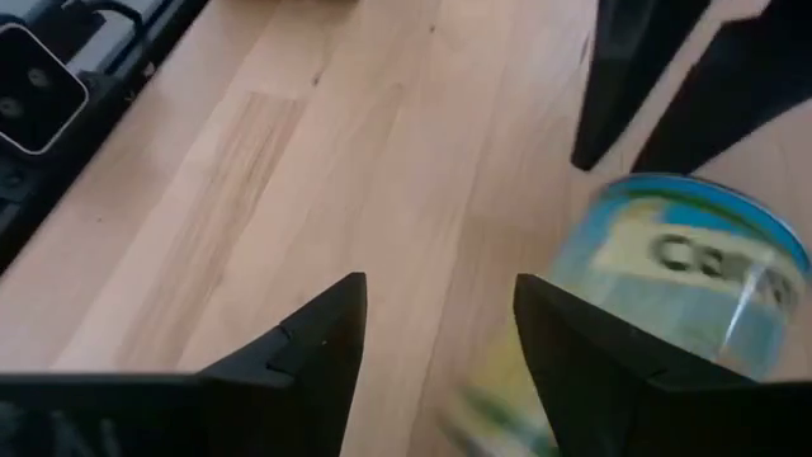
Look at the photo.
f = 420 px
Q1. Give me the depth of the can.
1) 8.9 inches 2) 2.1 inches 3) 4.3 inches 4) 18.6 inches
A1. 3)

Q2. What side-to-side motion aligns the claw with the can?
1) 2.5 inches right 2) 2.5 inches left
A2. 1)

